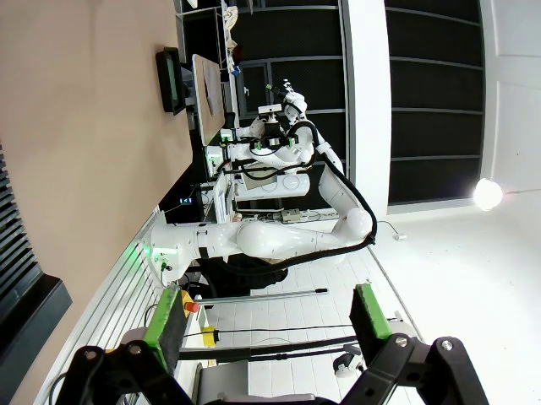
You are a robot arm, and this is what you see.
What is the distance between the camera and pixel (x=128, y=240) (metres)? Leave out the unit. 0.50
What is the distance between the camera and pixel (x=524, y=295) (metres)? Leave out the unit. 2.78
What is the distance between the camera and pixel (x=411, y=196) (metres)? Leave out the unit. 5.18
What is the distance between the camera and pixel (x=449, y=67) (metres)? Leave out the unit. 4.23
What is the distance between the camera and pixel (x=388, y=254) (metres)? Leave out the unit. 4.16
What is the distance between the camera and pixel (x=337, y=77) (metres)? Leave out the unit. 4.46
